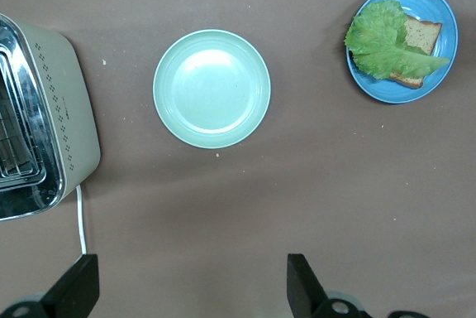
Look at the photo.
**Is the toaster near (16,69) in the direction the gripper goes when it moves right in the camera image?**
No

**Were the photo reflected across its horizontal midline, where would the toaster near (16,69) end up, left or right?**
Left

